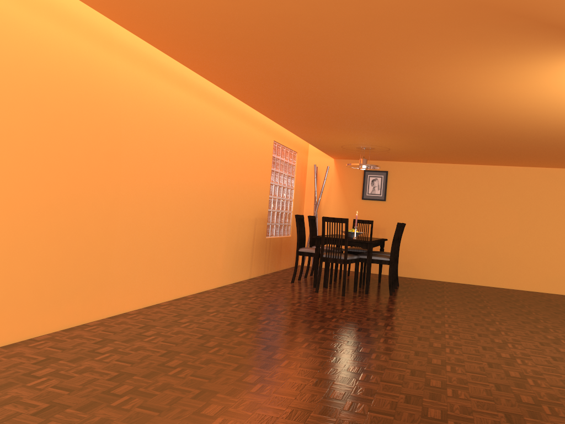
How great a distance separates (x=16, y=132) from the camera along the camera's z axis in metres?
2.51

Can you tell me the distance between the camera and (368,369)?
8.64ft

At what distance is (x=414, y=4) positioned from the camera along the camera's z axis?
205cm

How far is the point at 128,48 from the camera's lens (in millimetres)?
3315

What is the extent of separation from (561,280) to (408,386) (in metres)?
5.31

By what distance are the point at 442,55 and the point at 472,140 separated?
2.71 meters

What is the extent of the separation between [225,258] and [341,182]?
3.09 metres

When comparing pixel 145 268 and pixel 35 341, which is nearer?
pixel 35 341

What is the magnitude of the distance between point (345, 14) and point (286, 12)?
0.27 metres

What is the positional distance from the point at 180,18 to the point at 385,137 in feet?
11.1

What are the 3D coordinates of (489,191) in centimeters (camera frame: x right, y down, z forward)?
(294, -29, 696)

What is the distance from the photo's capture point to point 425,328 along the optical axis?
149 inches

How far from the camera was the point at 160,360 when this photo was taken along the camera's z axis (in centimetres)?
249

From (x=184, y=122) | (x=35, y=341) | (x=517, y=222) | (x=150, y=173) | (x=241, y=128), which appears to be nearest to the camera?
(x=35, y=341)

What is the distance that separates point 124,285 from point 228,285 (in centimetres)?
180

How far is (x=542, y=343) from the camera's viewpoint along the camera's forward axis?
11.8ft

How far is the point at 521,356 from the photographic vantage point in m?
3.16

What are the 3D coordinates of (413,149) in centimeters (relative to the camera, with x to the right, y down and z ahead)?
(161, -77, 603)

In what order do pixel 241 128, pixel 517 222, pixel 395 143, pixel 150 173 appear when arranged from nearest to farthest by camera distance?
pixel 150 173
pixel 241 128
pixel 395 143
pixel 517 222

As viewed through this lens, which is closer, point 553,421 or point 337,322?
point 553,421

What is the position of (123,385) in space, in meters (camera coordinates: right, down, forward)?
(-0.69, 0.75, 2.12)

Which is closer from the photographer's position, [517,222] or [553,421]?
[553,421]

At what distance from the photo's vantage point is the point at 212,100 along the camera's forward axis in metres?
4.54
